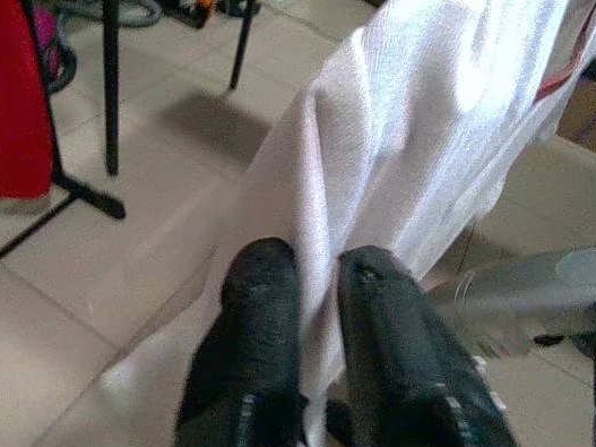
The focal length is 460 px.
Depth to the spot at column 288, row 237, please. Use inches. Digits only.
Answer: 3.6
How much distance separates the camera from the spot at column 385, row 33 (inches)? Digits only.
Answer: 3.7
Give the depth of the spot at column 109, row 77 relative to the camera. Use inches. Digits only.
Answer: 36.0
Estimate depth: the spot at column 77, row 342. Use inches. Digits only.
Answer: 33.4
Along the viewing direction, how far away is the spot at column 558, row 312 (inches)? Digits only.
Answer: 15.9
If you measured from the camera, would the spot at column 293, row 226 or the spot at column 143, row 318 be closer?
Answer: spot at column 293, row 226
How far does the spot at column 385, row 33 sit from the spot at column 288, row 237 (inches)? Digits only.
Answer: 1.8
